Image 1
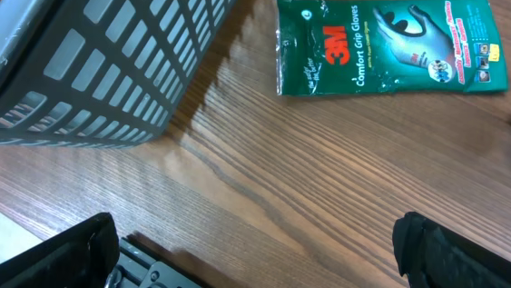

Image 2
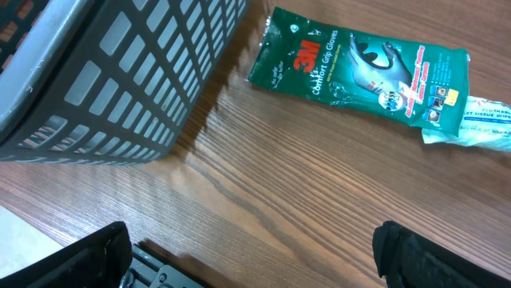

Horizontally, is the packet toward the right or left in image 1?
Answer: right
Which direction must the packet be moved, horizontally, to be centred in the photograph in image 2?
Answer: left
